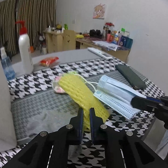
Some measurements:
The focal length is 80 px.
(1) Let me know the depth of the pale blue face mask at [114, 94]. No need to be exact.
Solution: 13 cm.
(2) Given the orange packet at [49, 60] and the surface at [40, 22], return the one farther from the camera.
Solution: The surface at [40, 22].
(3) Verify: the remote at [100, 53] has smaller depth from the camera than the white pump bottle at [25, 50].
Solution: No.
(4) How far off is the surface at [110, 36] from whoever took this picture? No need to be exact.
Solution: 99 cm.
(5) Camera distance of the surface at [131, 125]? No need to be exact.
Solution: 15 cm.
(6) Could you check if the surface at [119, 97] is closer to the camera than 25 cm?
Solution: Yes.
